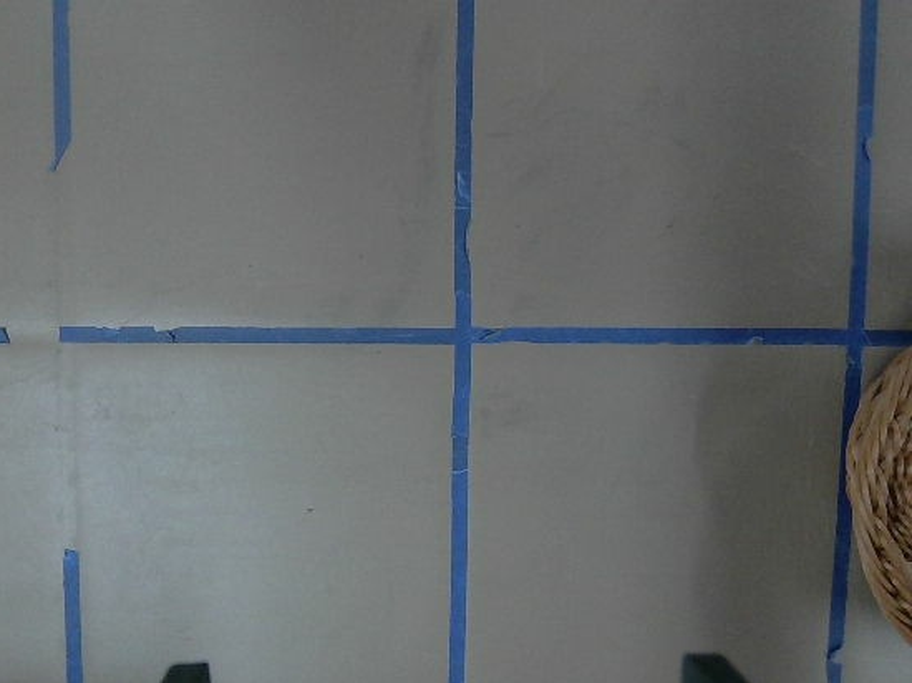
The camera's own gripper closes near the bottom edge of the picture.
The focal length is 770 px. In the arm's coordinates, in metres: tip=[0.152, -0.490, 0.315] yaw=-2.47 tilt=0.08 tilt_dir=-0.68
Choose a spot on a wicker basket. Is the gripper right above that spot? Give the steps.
Wicker basket: at (881, 435)
Going straight down, the gripper lands at: (419, 481)
Error right in the image: about 0.239 m
Error up in the image: about 0.031 m
Image right, in the arm's axes = (cos(yaw), sin(yaw)) = (cos(-2.47), sin(-2.47)) = (-0.783, -0.622)
Image up, in the arm's axes = (-sin(yaw), cos(yaw)) = (0.622, -0.783)
Move = error right * image right + error up * image up = 0.239 * (-0.783, -0.622) + 0.031 * (0.622, -0.783) = (-0.168, -0.173) m
Target = tip + move = (0.152, -0.490) + (-0.168, -0.173) = (-0.016, -0.663) m
Distance to move = sqrt((-0.168)^2 + (-0.173)^2) = 0.241 m
Lined up (within 0.02 m)? 0.241 >= 0.02, so no
